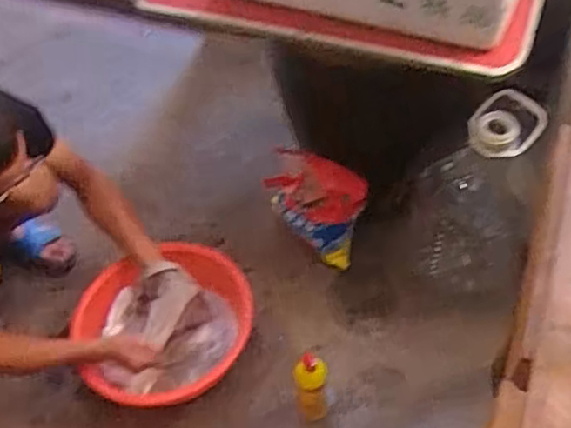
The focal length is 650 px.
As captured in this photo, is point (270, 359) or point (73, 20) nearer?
point (270, 359)

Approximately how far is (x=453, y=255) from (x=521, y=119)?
0.438 metres

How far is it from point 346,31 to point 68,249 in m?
0.974

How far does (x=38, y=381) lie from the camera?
150.4cm

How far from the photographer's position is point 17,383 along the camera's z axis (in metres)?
1.523

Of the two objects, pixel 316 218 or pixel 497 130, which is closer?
pixel 497 130

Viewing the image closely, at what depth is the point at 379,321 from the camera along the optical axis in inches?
61.04

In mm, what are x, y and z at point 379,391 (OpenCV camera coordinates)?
(207, 389, 1416)

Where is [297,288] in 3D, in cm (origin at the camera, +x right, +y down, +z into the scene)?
(3.1, 19.0, 166.5)

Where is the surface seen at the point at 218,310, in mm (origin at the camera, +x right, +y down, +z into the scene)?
(-150, 217, 1478)

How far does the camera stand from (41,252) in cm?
178.7

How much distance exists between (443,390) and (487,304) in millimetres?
250

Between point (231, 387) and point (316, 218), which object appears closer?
point (231, 387)

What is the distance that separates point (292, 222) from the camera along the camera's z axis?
5.382ft

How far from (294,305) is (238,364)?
0.245 metres

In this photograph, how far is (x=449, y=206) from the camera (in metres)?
1.473

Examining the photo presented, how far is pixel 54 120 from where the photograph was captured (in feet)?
8.173

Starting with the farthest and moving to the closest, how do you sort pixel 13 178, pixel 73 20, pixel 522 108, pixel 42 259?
pixel 73 20, pixel 42 259, pixel 522 108, pixel 13 178

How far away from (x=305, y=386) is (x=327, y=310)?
38.1 centimetres

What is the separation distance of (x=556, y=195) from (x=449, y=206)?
2.460 ft

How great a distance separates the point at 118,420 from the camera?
58.13 inches

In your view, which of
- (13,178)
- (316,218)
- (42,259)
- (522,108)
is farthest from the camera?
(42,259)

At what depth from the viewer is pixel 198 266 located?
1468 millimetres
